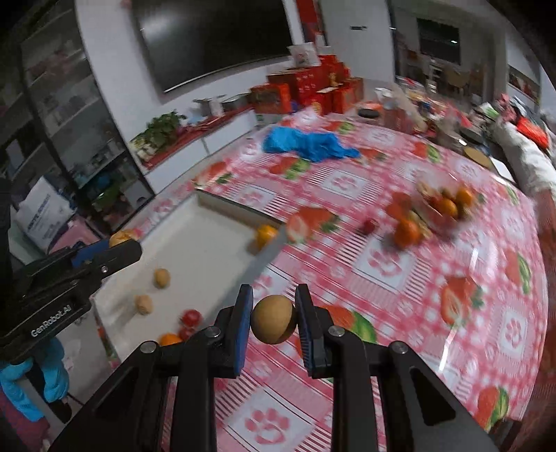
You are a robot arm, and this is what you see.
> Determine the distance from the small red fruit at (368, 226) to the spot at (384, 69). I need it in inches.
182.4 inches
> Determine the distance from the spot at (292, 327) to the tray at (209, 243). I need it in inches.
10.0 inches
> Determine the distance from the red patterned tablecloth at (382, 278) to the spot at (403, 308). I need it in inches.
1.9 inches
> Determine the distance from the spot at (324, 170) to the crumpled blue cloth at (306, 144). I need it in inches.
4.0 inches
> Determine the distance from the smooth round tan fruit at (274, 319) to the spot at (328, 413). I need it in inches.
6.2 inches
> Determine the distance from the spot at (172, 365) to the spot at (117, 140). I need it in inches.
62.3 inches
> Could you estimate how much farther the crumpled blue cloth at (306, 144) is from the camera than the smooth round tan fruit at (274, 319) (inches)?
14.1 inches
